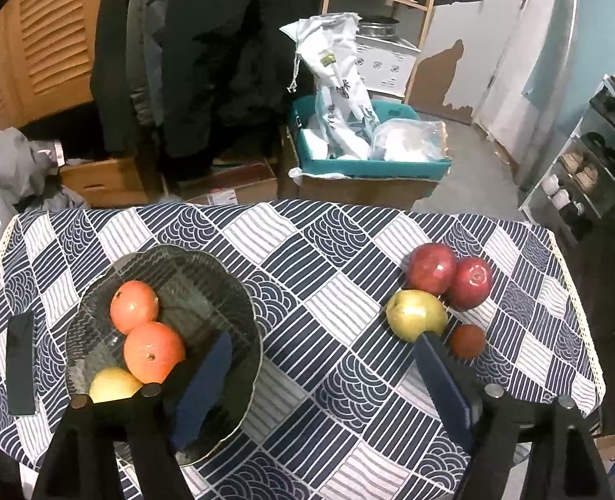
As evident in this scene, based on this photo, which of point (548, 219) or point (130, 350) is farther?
point (548, 219)

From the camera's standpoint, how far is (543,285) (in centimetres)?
38.2

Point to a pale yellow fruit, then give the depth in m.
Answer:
[111, 385], 0.195 m

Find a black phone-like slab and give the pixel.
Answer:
[19,361]

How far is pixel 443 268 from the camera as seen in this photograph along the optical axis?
31.2 cm

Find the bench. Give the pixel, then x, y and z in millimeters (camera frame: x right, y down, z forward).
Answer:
(323, 270), at (20, 25, 351)

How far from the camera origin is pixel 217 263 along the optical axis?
11.36 inches

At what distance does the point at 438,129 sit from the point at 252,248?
0.47 meters

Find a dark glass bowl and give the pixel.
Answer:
(231,296)

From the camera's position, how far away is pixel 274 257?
1.126ft

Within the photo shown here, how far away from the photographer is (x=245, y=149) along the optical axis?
2.551 feet

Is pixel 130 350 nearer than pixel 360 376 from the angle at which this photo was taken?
Yes

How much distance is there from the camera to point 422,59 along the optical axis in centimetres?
127.2

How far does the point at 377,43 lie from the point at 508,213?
3.389ft

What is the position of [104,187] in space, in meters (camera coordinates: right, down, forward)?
(-0.656, -0.204, 0.711)

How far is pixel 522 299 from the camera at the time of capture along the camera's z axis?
373 mm

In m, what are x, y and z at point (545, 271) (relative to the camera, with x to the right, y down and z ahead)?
(0.466, 0.040, 0.399)

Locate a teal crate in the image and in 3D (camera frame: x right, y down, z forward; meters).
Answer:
(397,167), at (0.190, -0.176, 0.557)

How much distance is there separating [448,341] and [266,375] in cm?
23.9

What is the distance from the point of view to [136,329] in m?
0.24

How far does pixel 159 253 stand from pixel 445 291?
0.38 m

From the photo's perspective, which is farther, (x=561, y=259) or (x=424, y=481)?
(x=561, y=259)
